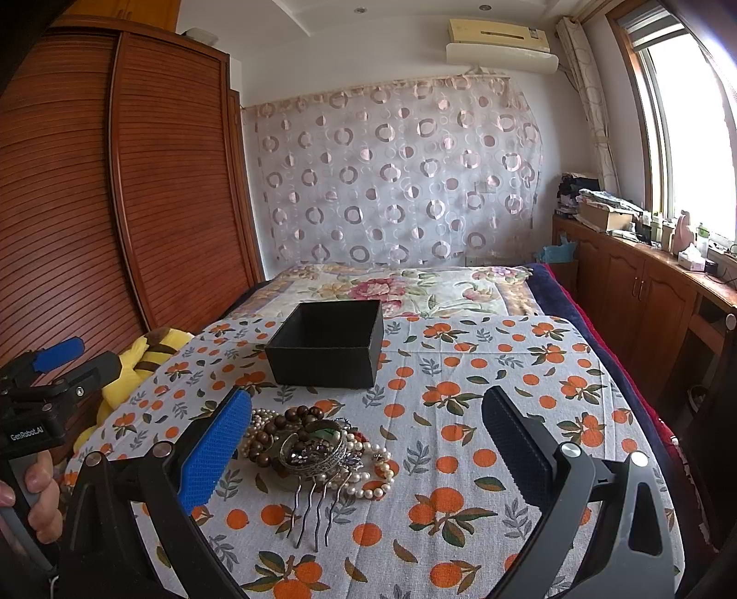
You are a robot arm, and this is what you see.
**Find the depth of pixel (275, 300). Answer in m. Reply in plain English.**
Maybe 1.20 m.

**Depth of pixel (274, 185) from the viewer? Answer in m. Reply in plain English.**
Approximately 2.13 m.

**Pixel (254, 214) is it farther from camera than pixel (354, 100)? (Y/N)**
Y

**Checking: how far is pixel (365, 235) from my camera right now? Answer in m. Reply in plain English.**
That's 2.20 m.

**In this picture, how far from the camera is pixel (486, 190)? Answer in m. Reply in plain English.**
It's about 1.85 m away.

**How far does the camera sit from pixel (411, 296)? Answer in m. Reply in plain English.**
1.21 m, roughly.

**Straight-line distance, pixel (274, 185) to pixel (275, 300)? Answer in m. Reply in plain English.**
1.41 m

